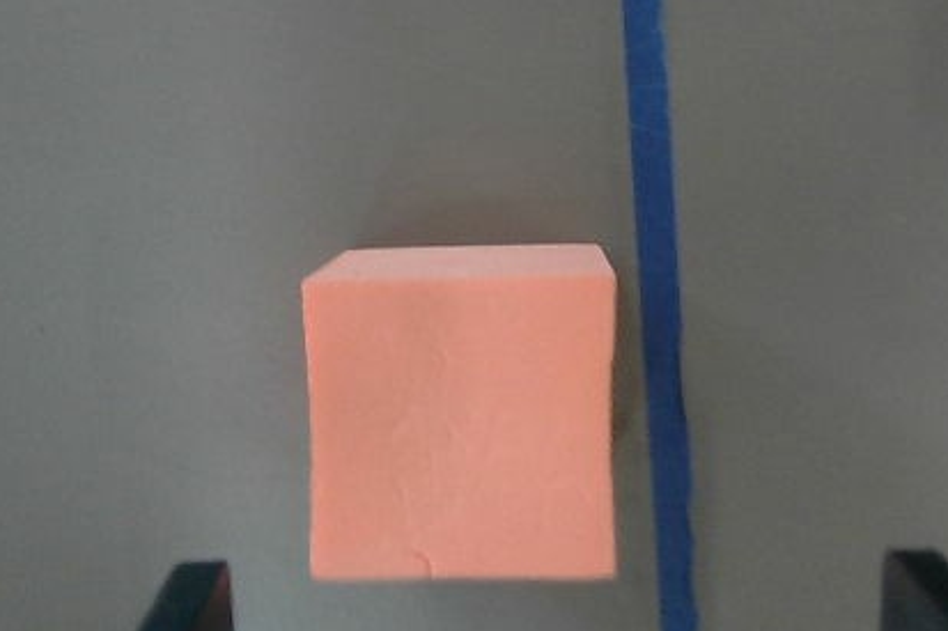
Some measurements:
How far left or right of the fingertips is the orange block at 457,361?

left by 15 mm

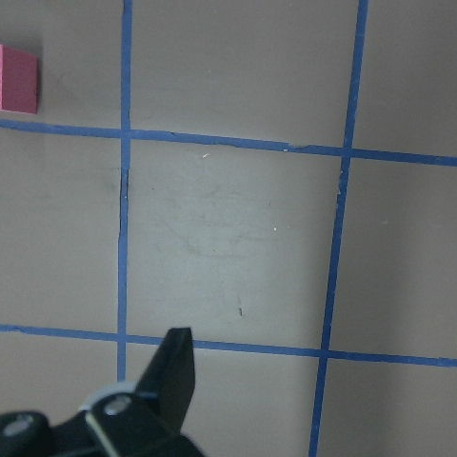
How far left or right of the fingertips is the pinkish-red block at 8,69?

left by 290 mm

